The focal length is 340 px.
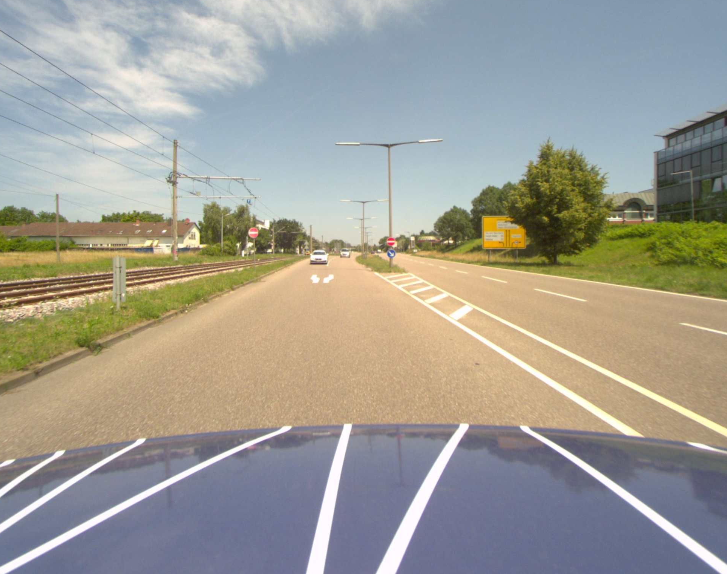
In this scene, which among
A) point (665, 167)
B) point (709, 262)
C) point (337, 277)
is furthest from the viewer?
point (665, 167)

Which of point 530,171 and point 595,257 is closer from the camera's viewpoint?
point 530,171

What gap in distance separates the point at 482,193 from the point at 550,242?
1433 inches

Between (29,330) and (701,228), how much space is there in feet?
121

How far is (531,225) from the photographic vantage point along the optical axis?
91.1ft

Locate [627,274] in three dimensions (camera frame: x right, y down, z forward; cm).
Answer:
(1351, -72, 1839)

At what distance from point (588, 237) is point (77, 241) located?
7957 centimetres

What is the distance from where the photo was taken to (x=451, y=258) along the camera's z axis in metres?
45.8

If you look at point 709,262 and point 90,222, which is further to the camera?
point 90,222

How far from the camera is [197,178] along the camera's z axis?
27829 millimetres

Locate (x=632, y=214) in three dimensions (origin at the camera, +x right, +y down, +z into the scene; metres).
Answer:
(43.65, -12.06, 57.42)

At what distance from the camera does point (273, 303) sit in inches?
428

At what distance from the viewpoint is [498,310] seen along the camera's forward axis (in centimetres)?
963

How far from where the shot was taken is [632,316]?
28.1ft

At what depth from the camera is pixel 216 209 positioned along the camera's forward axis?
76644 millimetres

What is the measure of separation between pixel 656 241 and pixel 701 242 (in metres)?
3.20

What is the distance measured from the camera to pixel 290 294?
42.4ft

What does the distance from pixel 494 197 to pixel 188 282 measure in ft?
162

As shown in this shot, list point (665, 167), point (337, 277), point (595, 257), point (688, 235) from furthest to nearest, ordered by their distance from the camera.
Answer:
point (665, 167)
point (595, 257)
point (688, 235)
point (337, 277)

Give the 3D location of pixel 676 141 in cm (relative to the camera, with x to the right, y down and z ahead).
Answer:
(4042, -1907, 4488)

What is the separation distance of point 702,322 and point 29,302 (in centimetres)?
1635

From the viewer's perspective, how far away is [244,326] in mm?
7755

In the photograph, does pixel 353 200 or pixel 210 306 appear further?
pixel 353 200
